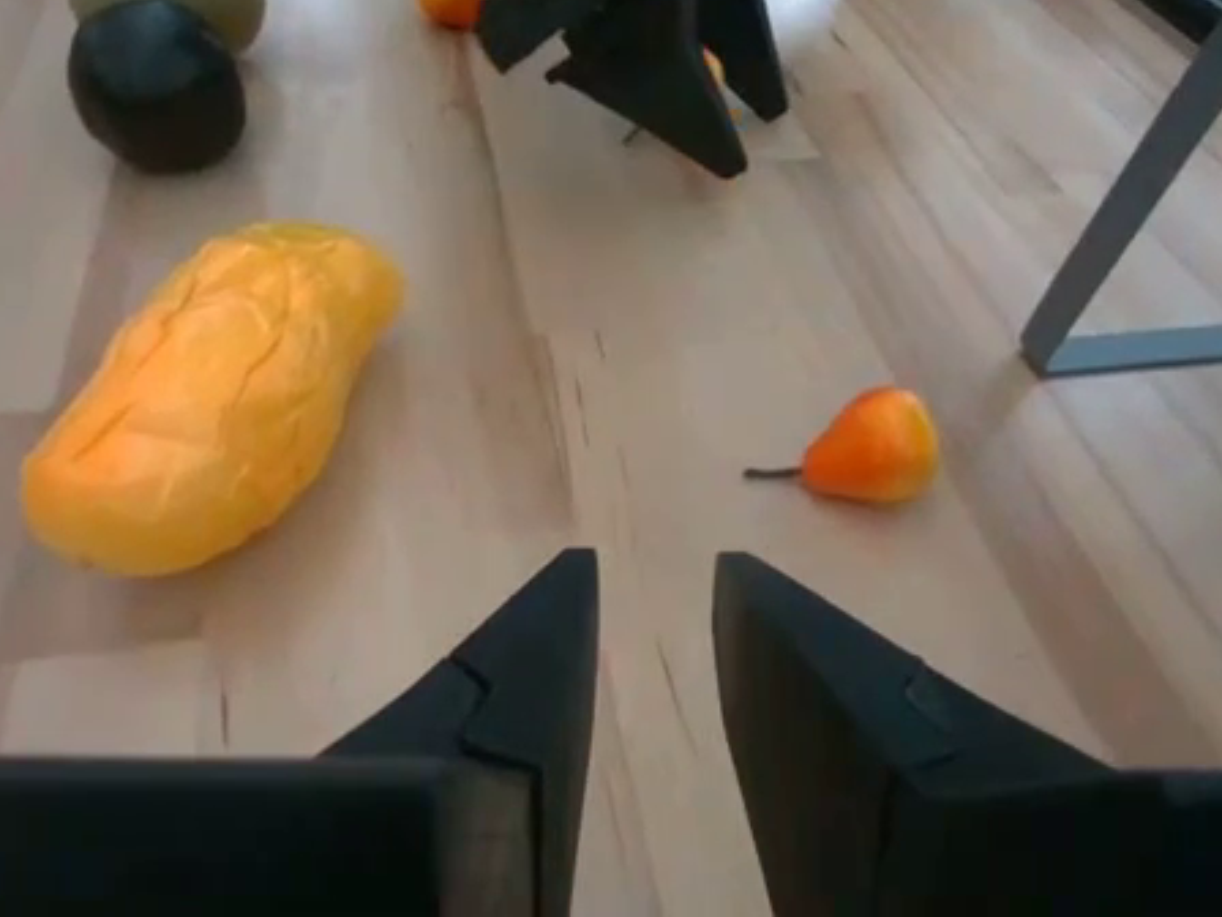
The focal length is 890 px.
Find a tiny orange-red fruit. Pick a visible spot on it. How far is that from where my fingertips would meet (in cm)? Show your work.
Where the fingertips would meet: at (675, 583), depth: about 10.9 cm
Tiny orange-red fruit: at (874, 446), depth: about 23.1 cm
Forward = object depth - fingertip depth = 23.1 - 10.9 = 12.2 cm
Right of the fingertips: about 6.4 cm
Down from the fingertips: about -1.5 cm
Straight-line distance = sqrt(forward^2 + right^2 + down^2) = sqrt(12.2^2 + 6.4^2 + (-1.5)^2) = 13.9 cm
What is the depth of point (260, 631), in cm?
21.0
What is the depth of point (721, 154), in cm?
32.8
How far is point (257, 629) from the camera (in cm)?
21.0
